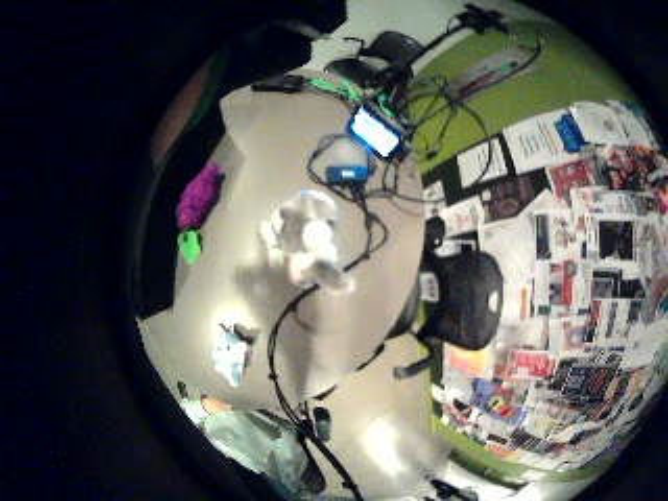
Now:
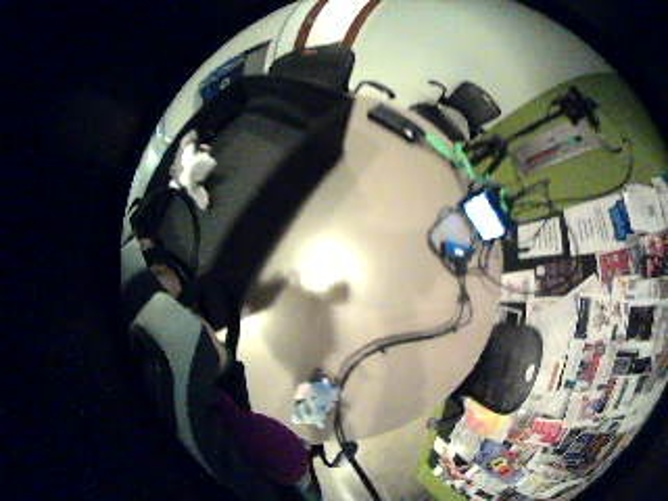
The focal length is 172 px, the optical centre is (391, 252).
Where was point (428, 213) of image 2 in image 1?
[309, 147]
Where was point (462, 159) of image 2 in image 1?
[352, 89]
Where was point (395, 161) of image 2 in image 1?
[271, 111]
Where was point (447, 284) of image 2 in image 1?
[337, 210]
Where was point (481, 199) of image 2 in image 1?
[362, 115]
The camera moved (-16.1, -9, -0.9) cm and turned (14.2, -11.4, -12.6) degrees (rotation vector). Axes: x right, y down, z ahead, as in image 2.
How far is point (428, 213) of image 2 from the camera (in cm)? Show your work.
Same point in image 1: (309, 147)
Lens distortion: too large to triangulate
Estimated depth ~ 39.0 cm
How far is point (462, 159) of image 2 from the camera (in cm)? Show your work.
Same point in image 1: (352, 89)
Lens distortion: too large to triangulate
Estimated depth ~ 45.6 cm
